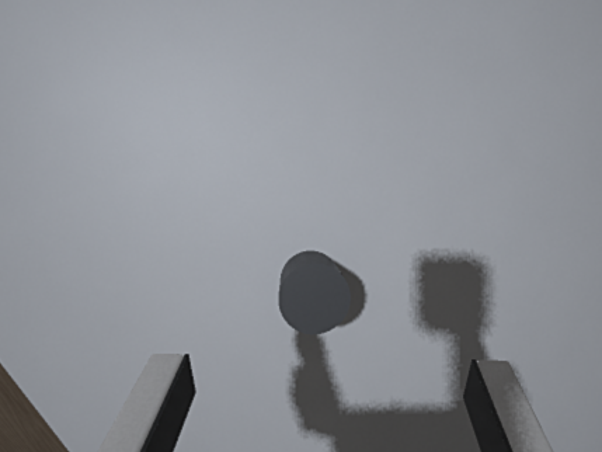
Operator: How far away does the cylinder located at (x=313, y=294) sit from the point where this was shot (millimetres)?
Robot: 200 millimetres
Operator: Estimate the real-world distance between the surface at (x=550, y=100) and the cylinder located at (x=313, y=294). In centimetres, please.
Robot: 19.4 centimetres
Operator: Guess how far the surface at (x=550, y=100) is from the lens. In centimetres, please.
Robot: 23.8 centimetres
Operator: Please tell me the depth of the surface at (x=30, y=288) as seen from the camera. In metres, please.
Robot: 0.240 metres
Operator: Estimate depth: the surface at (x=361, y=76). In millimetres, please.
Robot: 234 millimetres
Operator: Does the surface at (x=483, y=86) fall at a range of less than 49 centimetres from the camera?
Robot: yes
